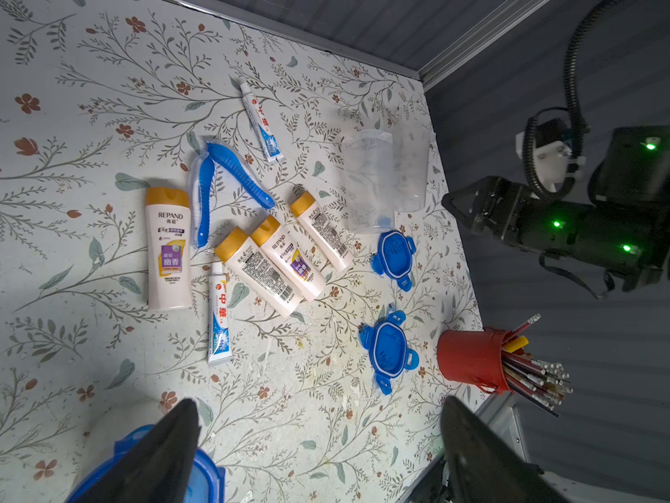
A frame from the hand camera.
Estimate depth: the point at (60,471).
21.5 centimetres.
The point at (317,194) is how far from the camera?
43.7 centimetres.
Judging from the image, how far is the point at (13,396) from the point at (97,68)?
29.6 centimetres.
